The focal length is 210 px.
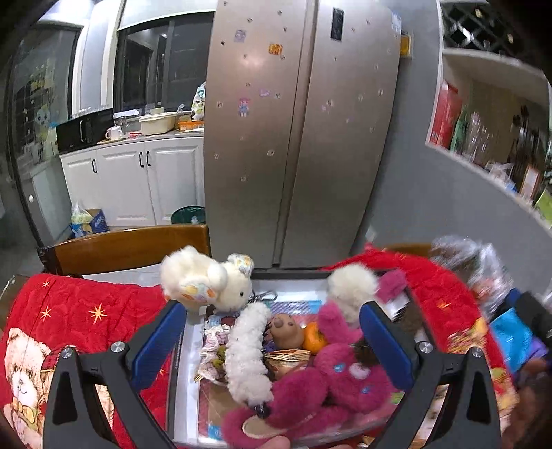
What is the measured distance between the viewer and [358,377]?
144 mm

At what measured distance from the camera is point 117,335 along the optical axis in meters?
0.197

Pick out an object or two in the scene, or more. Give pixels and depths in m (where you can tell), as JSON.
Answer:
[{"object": "fridge", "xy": [300, 138], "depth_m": 0.886}, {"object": "white fuzzy band", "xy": [247, 352]}, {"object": "gold wrapped snack", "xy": [288, 357], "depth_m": 0.168}, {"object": "red quilted cloth", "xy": [86, 311]}, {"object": "cream plush rabbit", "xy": [210, 283], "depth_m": 0.186}]

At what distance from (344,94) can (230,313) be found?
3.223ft

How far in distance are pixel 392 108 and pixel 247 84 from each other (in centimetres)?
71.8

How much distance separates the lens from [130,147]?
1106 millimetres

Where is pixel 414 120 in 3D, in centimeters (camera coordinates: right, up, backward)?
(68.5, 56.5, -73.1)

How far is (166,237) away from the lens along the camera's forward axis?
38.7cm

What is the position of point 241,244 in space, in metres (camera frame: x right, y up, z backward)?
(-0.172, -0.033, -1.209)

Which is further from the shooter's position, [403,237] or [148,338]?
[403,237]

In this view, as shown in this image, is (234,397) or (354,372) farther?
(354,372)

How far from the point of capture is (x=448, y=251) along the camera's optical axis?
433 millimetres

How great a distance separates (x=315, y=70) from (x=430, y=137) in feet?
1.912

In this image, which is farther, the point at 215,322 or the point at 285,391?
the point at 215,322

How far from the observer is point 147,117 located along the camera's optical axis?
1089mm

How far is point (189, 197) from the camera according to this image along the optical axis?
1.413 metres

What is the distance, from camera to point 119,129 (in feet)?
3.620

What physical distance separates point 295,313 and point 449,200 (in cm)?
81.4
